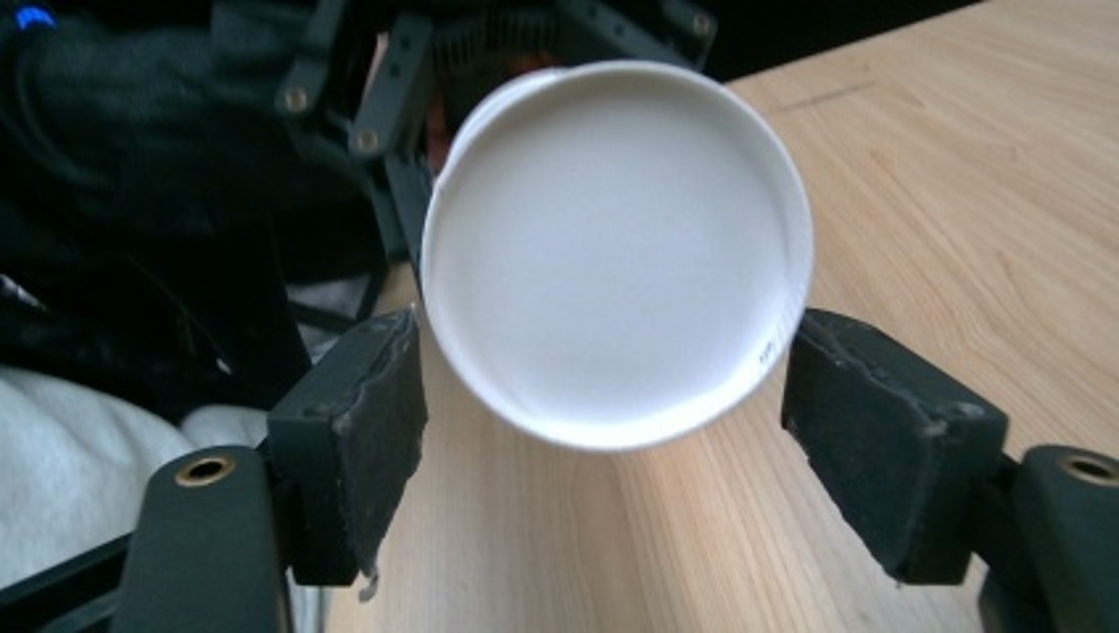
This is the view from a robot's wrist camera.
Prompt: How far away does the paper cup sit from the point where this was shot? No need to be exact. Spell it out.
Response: ninety-one millimetres

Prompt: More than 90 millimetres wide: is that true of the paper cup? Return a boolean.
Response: false

